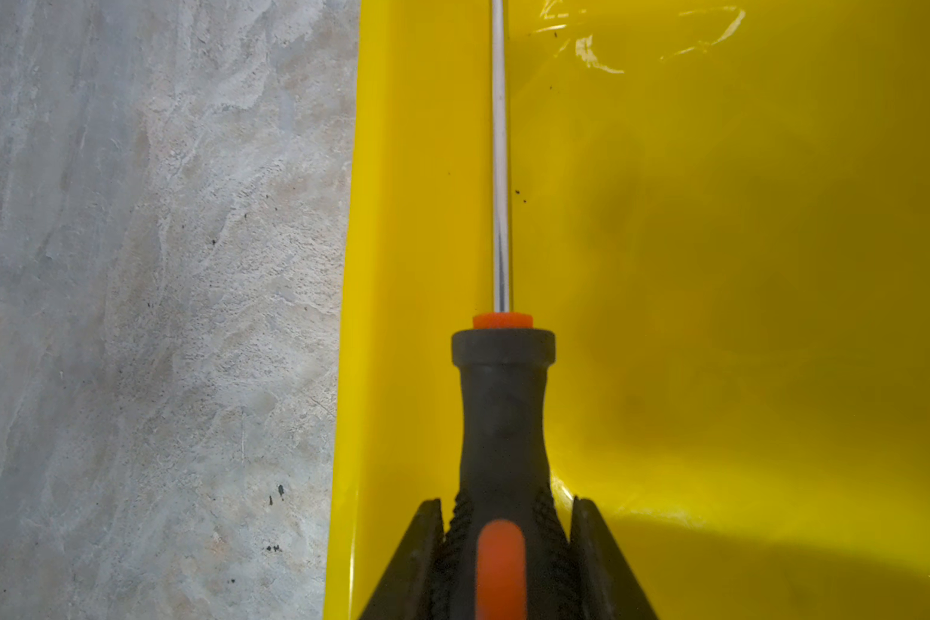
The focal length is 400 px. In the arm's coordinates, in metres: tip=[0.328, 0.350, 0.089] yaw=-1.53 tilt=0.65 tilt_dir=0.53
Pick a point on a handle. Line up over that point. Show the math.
Handle: at (480, 586)
Spot straight below the gripper: (563, 444)
Gap right in the image ≈ 0.004 m
Gap up in the image ≈ 0.000 m
Image right, in the arm's axes = (cos(yaw), sin(yaw)) = (cos(-1.53), sin(-1.53)) = (0.041, -0.999)
Image up, in the arm's axes = (-sin(yaw), cos(yaw)) = (0.999, 0.041)
Move = gap right · image right + gap up · image up = 0.004 · (0.041, -0.999) + 0.000 · (0.999, 0.041) = (0.000, -0.004) m
Goal = tip + move = (0.328, 0.350) + (0.000, -0.004) = (0.328, 0.346) m
Distance to move = √(0.000² + (-0.004)²) = 0.004 m
Already lined up (within 0.02 m)? 0.004 < 0.02, so yes
